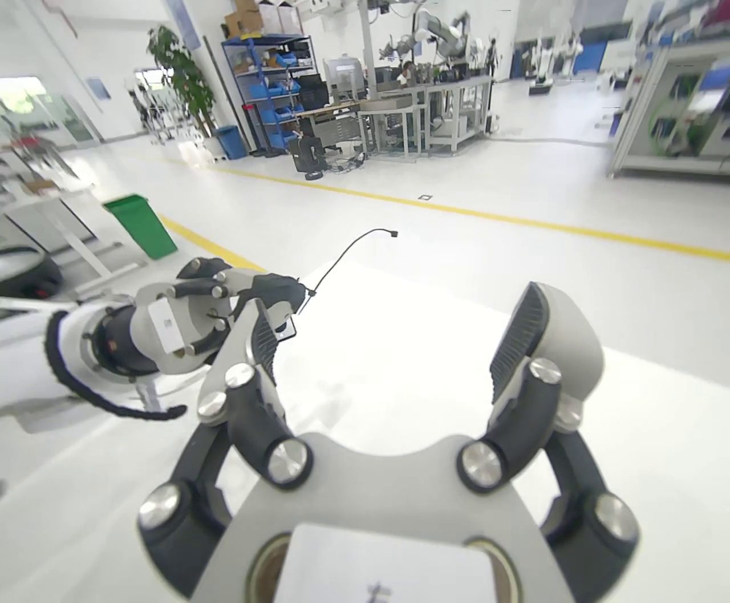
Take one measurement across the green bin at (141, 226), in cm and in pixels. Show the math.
True span: about 24.0 cm
Edge pixels: (130, 235), (154, 213)
Span in the image = sqrt((154 - 130)^2 + (235 - 213)^2) = 33 px
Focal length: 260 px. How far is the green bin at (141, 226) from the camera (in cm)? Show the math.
Depth = focal length * true span / span in the image = 260 * 24.0 / 33 = 189.1 cm
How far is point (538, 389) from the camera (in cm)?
7.0
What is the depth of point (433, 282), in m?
1.577
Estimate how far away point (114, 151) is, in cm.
475.9
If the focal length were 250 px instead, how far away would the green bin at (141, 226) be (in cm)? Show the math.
Depth = focal length * true span / span in the image = 250 * 24.0 / 33 = 181.8 cm
